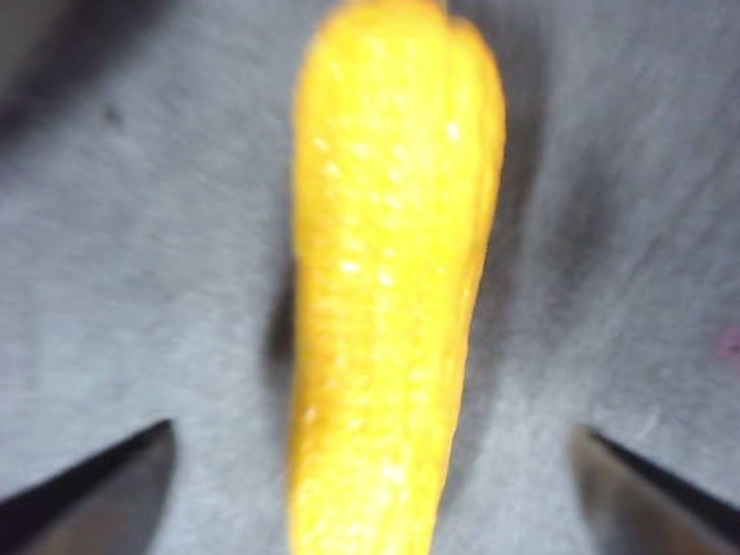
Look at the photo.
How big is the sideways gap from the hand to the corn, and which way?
0.001 m to the right
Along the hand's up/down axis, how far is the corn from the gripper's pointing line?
0.035 m up
